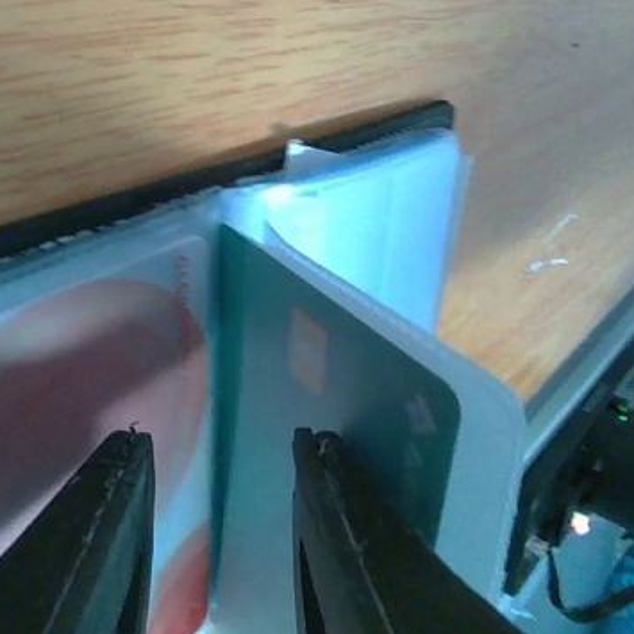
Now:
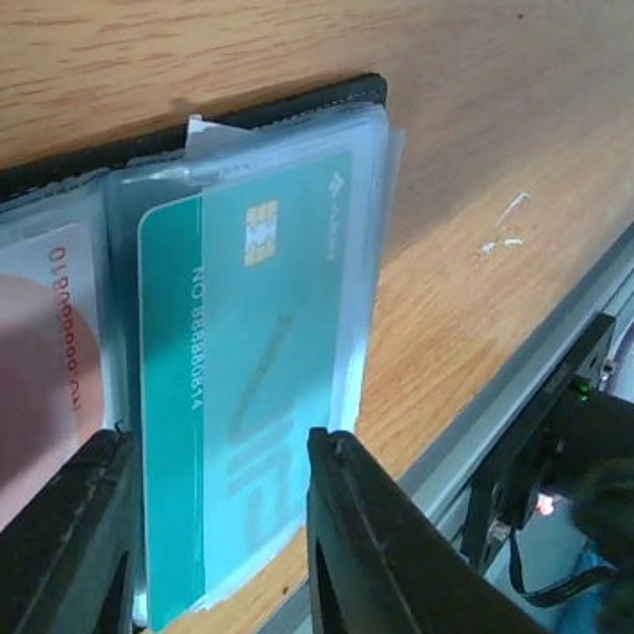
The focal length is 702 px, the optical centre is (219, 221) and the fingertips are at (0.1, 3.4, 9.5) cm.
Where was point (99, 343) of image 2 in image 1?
[207, 343]
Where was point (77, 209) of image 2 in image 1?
[196, 223]
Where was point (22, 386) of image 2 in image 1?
[145, 379]
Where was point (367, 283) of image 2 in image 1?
[432, 294]
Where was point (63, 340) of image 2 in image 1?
[181, 339]
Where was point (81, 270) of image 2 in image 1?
[198, 277]
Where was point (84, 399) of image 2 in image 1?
[193, 393]
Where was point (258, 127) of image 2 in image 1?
[345, 151]
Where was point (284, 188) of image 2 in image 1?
[366, 206]
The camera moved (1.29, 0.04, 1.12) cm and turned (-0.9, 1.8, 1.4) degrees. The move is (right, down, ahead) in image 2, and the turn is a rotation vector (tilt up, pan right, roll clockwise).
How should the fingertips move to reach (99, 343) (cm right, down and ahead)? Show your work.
Match in image 1: (207, 343)
Lens distortion: small
Corrected for the turn = (207, 343) rotated by (0.9, -1.8, -1.4) degrees = (188, 332)
Parallax in x = 188 − 99 = 89 px
Pixels from centre = 188 − 219 = -31 px
Depth = (focal length × move right − pixels from centre × move ahead) / parallax = (702 × 1.29 − (-31) × 1.12) / 89 = (905.58 − (-34.72)) / 89 = 940.3 / 89 = 10.6 cm
Right of the camera = (x − centre x) × depth / focal length = (99 − 219) × 10.6 / 702 = -1.8 cm
Down from the camera = (y − centre y) × depth / focal length = (343 − 221) × 10.6 / 702 = 1.8 cm
From the fingertips = (right, down, depth) − fingertips = (-1.8, 1.8, 10.6) − (0.1, 3.4, 9.5) = (-1.9, -1.6, 1.1) cm
Is that point where the fingertips would close? no
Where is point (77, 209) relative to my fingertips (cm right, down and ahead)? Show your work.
Match in image 1: (196, 223)
Lens distortion: small
Corrected for the turn = (196, 223) rotated by (0.9, -1.8, -1.4) degrees = (174, 213)
Parallax in x = 174 − 77 = 97 px
Pixels from centre = 174 − 219 = -45 px
Depth = (focal length × move right − pixels from centre × move ahead) / parallax = (702 × 1.29 − (-45) × 1.12) / 97 = (905.58 − (-50.4)) / 97 = 955.98 / 97 = 9.9 cm
Right of the camera = (x − centre x) × depth / focal length = (77 − 219) × 9.9 / 702 = -2.0 cm
Down from the camera = (y − centre y) × depth / focal length = (209 − 221) × 9.9 / 702 = -0.2 cm
From the fingertips = (right, down, depth) − fingertips = (-2.0, -0.2, 9.9) − (0.1, 3.4, 9.5) = (-2.1, -3.6, 0.4) cm
Is that point where the fingertips would close? no
